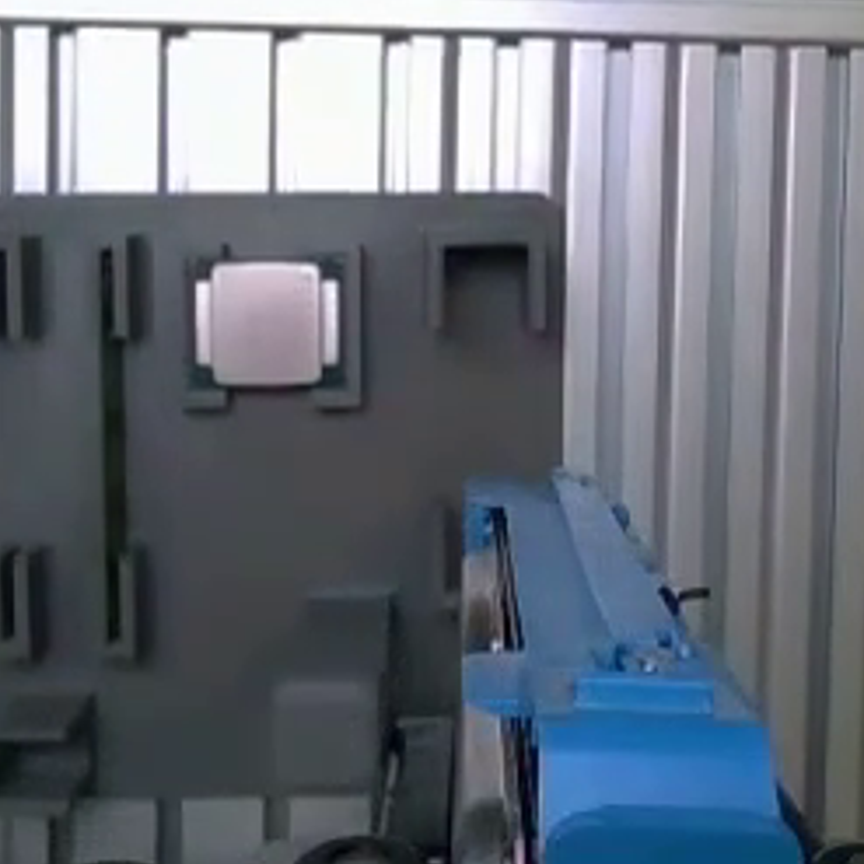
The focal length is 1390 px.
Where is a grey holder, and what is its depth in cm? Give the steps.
Location: (246, 397)
Edge pixels: (269, 201), (269, 788)
Apparent span = 788 - 201 = 587 px
Actual span ≈ 20.9 cm
Distance from the camera = focal length * actual span / apparent span = 1390 * 20.9 / 587 = 49.5 cm
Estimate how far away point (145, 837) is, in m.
0.498
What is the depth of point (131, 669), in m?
0.491
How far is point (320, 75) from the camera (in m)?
0.492
